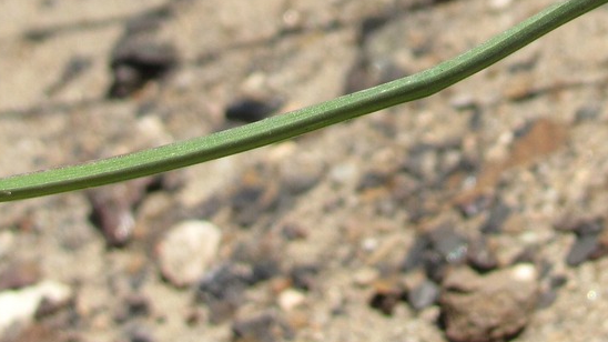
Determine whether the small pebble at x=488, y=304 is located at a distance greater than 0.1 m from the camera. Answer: Yes
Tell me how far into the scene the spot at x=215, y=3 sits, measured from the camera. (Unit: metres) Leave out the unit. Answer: 0.293
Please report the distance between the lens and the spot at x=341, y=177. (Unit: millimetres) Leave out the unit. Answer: 250
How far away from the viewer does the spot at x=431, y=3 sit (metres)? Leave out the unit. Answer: 0.277
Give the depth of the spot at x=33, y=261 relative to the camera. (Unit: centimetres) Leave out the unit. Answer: 25.5
